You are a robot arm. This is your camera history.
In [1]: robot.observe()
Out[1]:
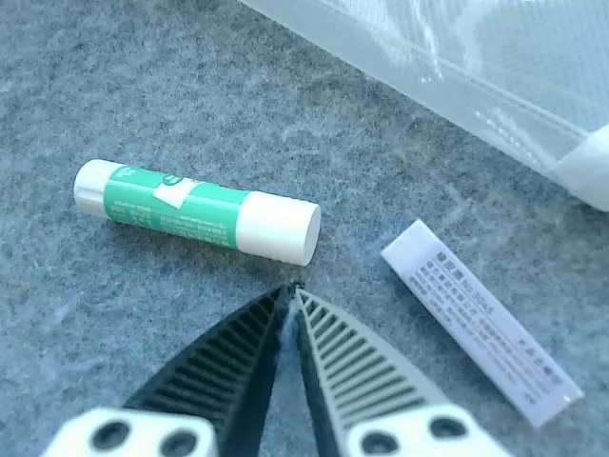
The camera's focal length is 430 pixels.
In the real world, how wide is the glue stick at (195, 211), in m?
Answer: roughly 0.020 metres
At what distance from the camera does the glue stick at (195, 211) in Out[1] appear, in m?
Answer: Its depth is about 0.142 metres.
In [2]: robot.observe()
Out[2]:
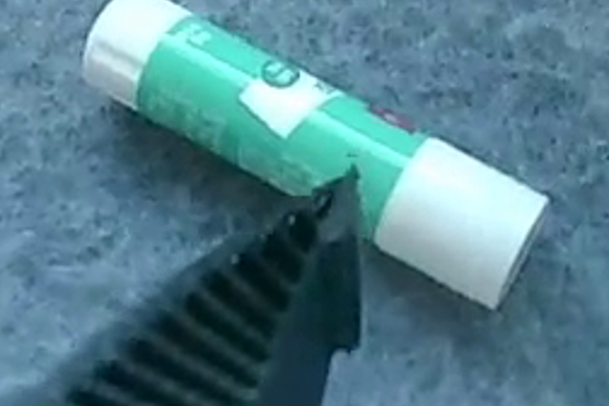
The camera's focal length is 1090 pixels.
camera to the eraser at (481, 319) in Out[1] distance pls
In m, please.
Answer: About 0.125 metres.
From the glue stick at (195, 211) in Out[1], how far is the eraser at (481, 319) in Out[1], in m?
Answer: They're about 0.094 metres apart.
